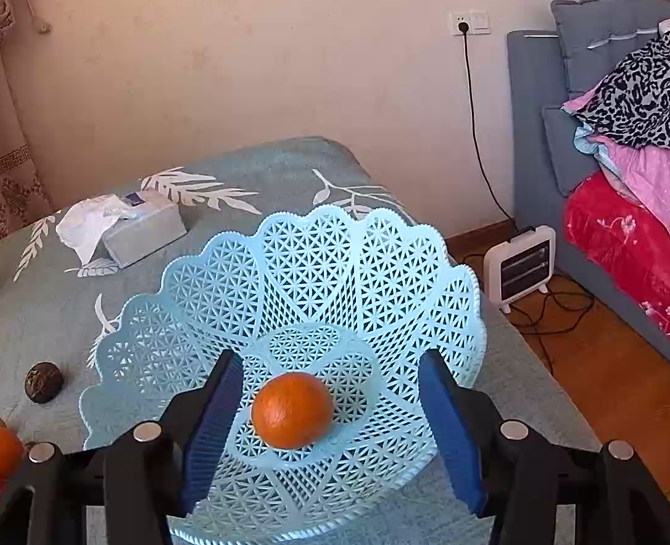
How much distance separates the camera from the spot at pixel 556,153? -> 1136 mm
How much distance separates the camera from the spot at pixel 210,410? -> 86 mm
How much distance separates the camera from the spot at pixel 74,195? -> 1020 mm
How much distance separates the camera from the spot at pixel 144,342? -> 223 mm
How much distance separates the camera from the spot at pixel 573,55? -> 994 mm
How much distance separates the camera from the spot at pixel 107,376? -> 188 mm
